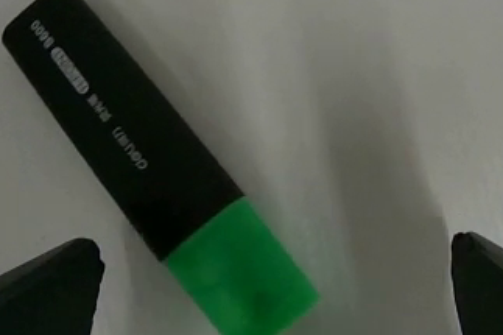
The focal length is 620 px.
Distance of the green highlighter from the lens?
14.5 cm.

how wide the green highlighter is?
2.5 cm.

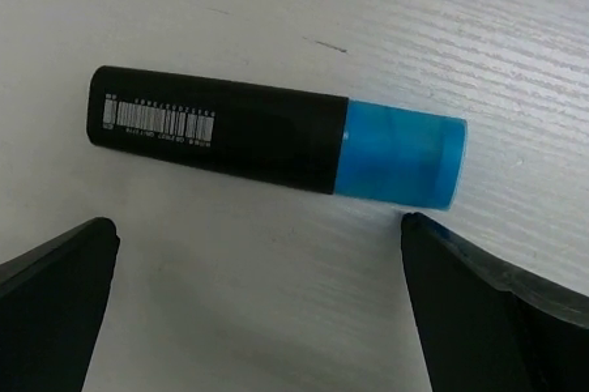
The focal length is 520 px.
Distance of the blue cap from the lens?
13.1 cm.

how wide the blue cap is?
3.0 cm.

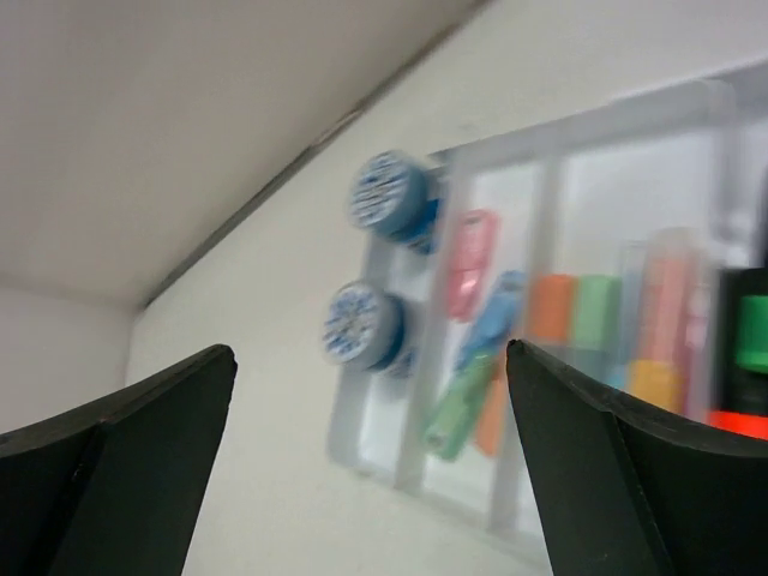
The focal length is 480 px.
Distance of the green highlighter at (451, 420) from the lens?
33.4 cm.

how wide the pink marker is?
2.8 cm.

